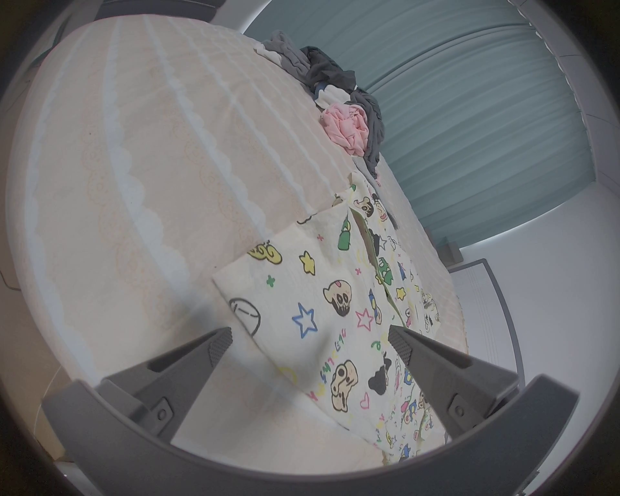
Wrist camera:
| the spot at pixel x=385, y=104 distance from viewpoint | 103 cm |
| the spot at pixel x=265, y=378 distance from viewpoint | 9 cm |
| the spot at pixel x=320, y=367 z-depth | 12 cm |
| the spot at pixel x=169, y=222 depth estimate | 9 cm |
